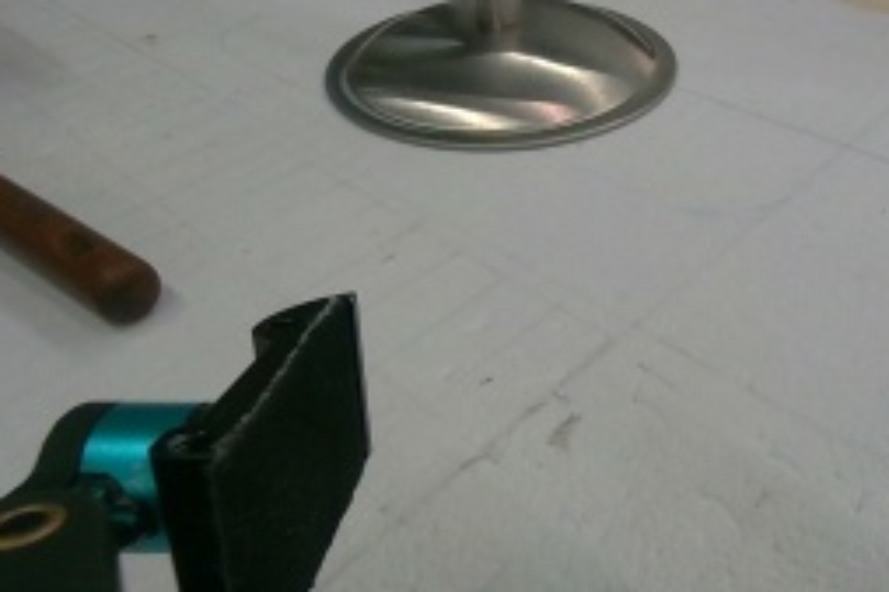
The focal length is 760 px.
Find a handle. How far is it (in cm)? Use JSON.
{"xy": [82, 260], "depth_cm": 20.0}
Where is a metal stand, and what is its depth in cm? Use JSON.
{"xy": [498, 71], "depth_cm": 29.5}
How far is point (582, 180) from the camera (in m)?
0.255
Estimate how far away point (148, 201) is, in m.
0.252
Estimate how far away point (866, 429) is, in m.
0.173
